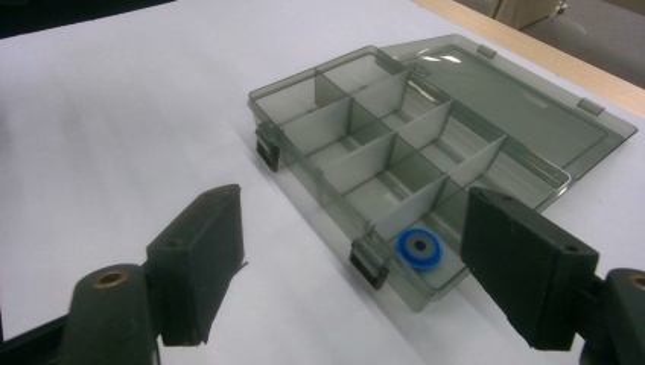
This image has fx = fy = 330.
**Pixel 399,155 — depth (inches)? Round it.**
About 9 inches

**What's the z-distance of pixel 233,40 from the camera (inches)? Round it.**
About 15 inches

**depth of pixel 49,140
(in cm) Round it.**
About 28 centimeters

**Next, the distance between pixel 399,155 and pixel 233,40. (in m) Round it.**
About 0.26 meters

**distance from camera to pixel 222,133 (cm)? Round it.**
About 29 centimeters

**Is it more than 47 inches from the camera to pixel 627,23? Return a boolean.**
True

